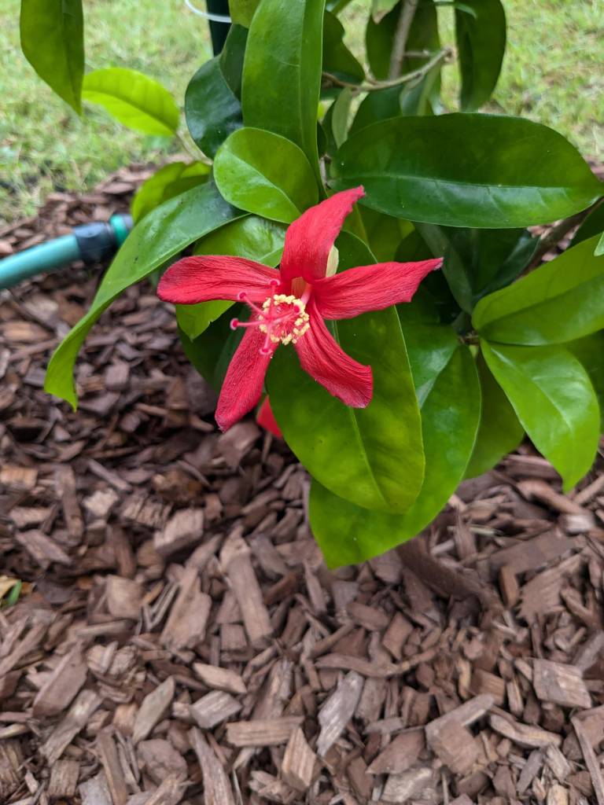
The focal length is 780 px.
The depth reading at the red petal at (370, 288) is 24.8cm.
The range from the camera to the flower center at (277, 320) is 25.9cm.
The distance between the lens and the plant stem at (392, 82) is 34.7cm.
